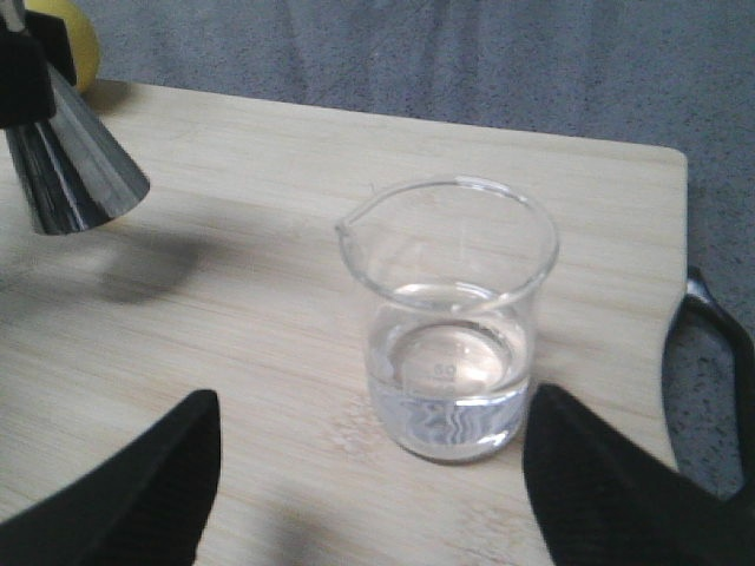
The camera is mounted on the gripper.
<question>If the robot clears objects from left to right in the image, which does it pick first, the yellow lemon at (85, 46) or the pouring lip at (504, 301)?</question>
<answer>The yellow lemon.</answer>
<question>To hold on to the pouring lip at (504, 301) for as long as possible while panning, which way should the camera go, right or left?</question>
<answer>Right.</answer>
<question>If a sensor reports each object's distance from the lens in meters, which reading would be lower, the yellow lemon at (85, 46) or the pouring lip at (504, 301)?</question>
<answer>The pouring lip.</answer>
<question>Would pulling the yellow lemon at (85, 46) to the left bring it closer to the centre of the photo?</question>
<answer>No.</answer>
